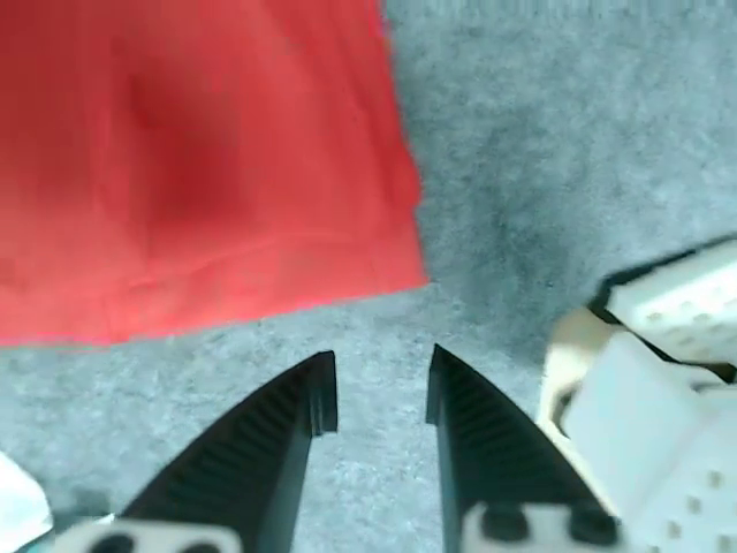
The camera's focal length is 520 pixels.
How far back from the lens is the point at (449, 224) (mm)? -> Roughly 168 millimetres.
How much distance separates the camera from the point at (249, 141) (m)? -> 0.149 metres from the camera.
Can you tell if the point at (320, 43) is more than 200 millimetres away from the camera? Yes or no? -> No
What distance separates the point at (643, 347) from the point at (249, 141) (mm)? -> It's about 132 millimetres.
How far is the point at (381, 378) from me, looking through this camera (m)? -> Somewhere near 0.191 metres.
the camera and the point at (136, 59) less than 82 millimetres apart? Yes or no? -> No
